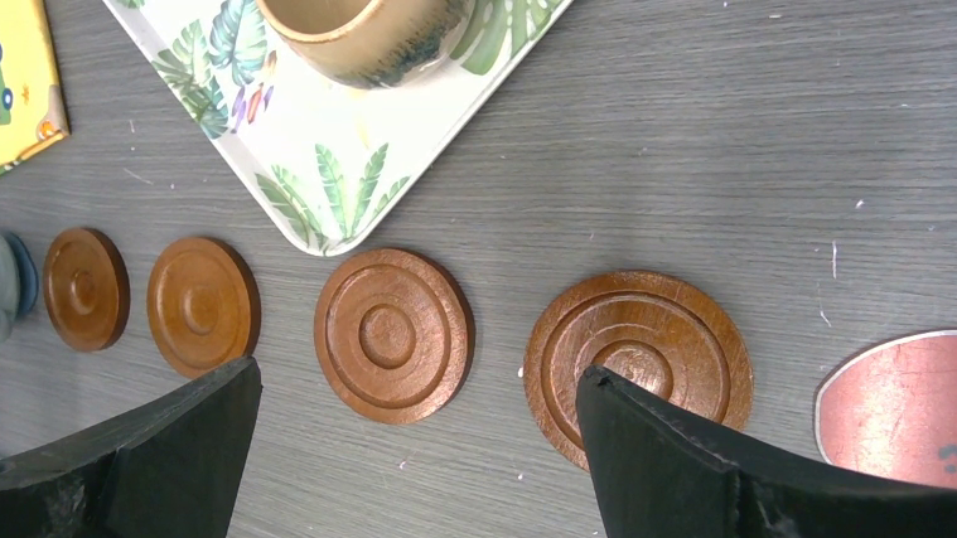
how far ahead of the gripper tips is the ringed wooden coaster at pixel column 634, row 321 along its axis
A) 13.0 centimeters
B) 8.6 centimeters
B
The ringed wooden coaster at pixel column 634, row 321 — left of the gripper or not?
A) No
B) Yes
A
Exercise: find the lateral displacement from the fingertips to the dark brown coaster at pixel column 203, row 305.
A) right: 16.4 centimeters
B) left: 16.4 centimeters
B
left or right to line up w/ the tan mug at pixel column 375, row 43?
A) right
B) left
B
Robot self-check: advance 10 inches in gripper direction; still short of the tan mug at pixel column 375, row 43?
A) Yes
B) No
B
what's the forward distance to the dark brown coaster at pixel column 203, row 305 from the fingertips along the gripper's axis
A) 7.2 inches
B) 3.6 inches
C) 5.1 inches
A
